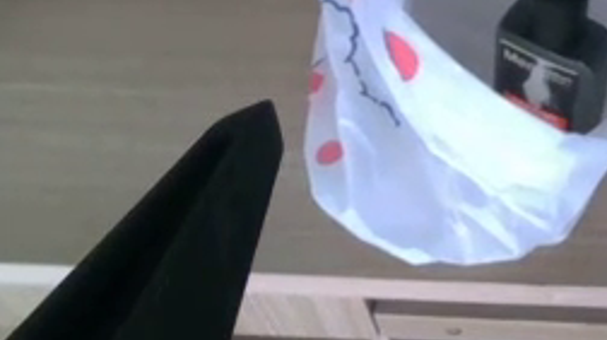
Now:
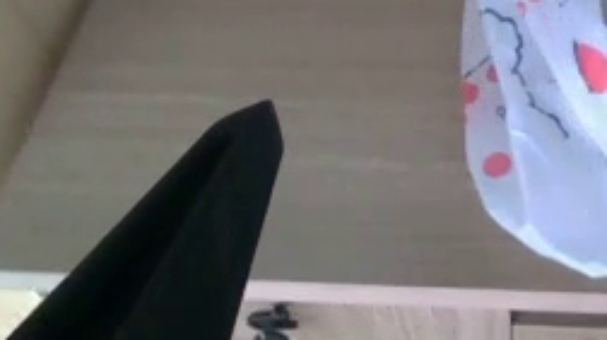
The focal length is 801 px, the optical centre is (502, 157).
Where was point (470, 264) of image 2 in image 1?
[307, 251]
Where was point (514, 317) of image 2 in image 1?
[371, 305]
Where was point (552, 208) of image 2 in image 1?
[375, 195]
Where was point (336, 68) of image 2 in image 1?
[197, 59]
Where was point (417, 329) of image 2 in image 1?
[281, 317]
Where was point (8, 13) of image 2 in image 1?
out of view
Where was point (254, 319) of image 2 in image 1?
hidden
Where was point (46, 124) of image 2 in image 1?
out of view
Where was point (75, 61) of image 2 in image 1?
out of view
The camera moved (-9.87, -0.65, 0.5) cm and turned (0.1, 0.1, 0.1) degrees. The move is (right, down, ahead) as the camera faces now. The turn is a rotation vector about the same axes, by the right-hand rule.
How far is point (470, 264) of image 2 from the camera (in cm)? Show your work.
In image 1: (307, 251)
Lens distortion: small
Corrected for the turn = (307, 251) rotated by (-0.1, -0.1, -0.1) degrees = (306, 253)
Disparity in x = 306 - 470 = -164 px
Pixels from centre = 306 - 502 = -196 px
Depth = (focal length * move right - pixels from centre * move ahead) / disparity = (801 * (-9.87) - (-196) * 0.5) / (-164) = (-7905.87 - (-98)) / (-164) = -7807.87 / (-164) = 47.6 cm
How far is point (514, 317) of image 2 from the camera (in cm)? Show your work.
In image 1: (371, 305)
Lens distortion: small
Corrected for the turn = (371, 305) rotated by (-0.1, -0.1, -0.1) degrees = (370, 307)
Disparity in x = 370 - 514 = -144 px
Pixels from centre = 370 - 502 = -132 px
Depth = (focal length * move right - pixels from centre * move ahead) / disparity = (801 * (-9.87) - (-132) * 0.5) / (-144) = (-7905.87 - (-66)) / (-144) = -7839.87 / (-144) = 54.4 cm
